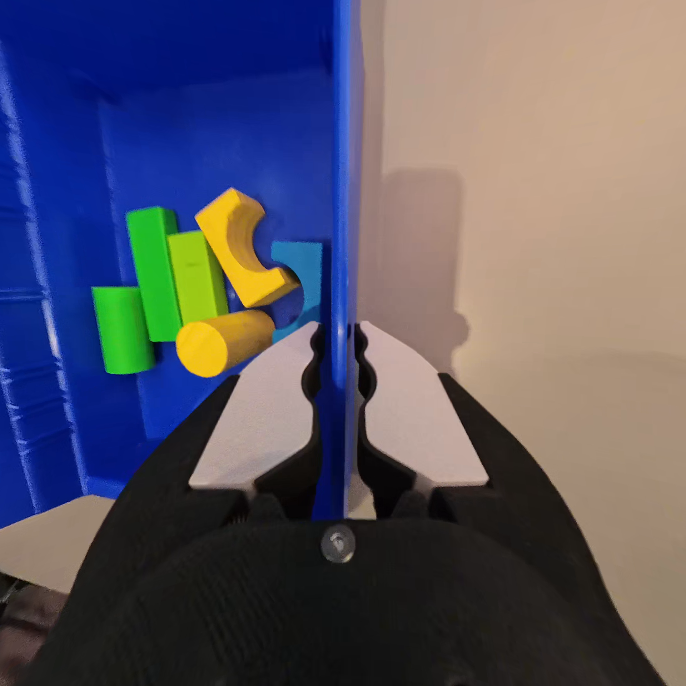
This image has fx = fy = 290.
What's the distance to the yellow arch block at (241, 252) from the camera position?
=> 177 mm from the camera.
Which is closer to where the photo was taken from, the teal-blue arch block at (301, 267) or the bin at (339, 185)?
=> It looks like the bin is nearer.
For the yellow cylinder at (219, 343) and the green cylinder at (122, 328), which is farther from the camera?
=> The green cylinder, it's more distant.
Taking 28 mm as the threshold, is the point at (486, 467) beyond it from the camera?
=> Yes
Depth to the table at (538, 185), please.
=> Its depth is about 157 mm.
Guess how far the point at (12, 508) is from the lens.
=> I'd estimate 178 mm.
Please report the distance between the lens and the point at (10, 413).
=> 173 mm from the camera.
